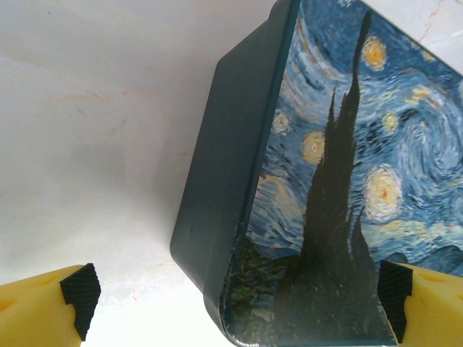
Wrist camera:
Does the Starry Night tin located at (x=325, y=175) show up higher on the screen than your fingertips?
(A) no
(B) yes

B

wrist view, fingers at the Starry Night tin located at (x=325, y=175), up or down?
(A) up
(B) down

A

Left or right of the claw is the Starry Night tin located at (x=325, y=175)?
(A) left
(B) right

B

